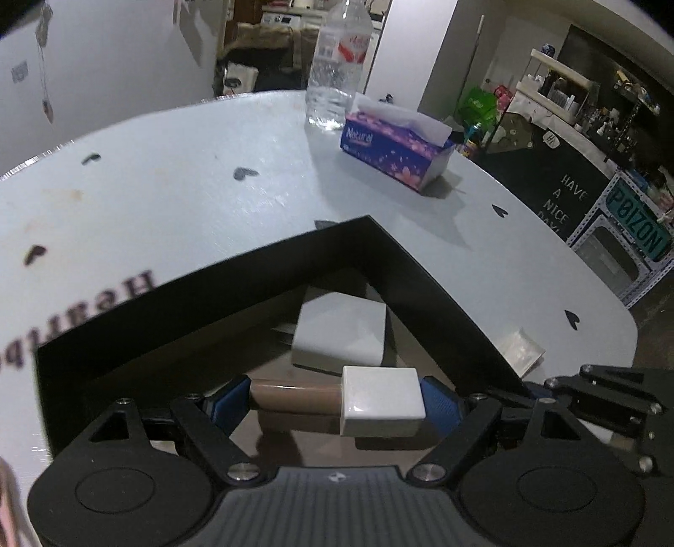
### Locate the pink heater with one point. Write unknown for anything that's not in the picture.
unknown

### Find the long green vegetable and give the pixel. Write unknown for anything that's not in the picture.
unknown

### Does pixel 289,333 appear deeper in the image than pixel 161,174? (Y/N)
N

### Tell me the distance from the camera to the white block @ 341,333. (Unit: mm) Say it as you would aloud. Write unknown for anything that's not in the picture.
One hundred seventy-three millimetres

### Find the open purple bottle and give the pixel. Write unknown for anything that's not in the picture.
unknown

### How much distance separates the camera from the pale desk @ 177,185, in mm? Say it as you would aloud. Write unknown for anything that's not in the picture.
Two hundred sixty-seven millimetres

### What distance separates pixel 480,337 from the camera, in mm? Say it as you would aloud.
One hundred forty-six millimetres

